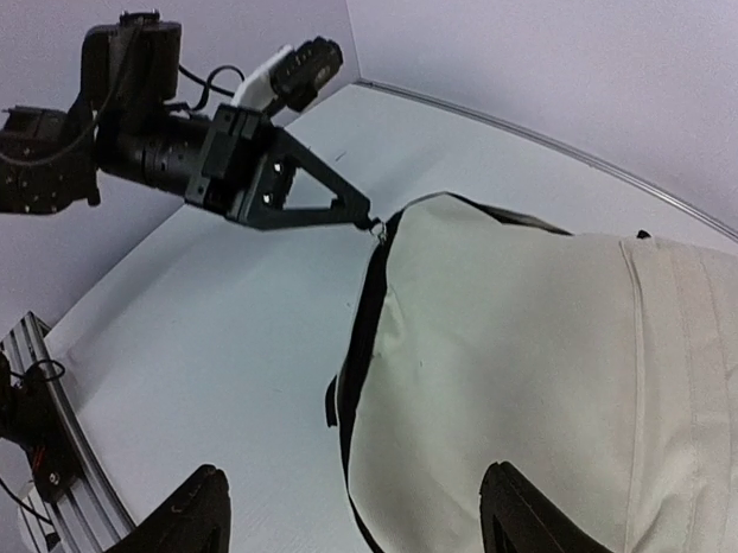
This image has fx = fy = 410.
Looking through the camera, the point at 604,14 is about 38cm away.
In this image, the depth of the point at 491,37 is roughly 52cm.
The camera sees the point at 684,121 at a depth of 40cm.
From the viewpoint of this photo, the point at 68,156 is 21cm away.
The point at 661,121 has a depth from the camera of 43cm.
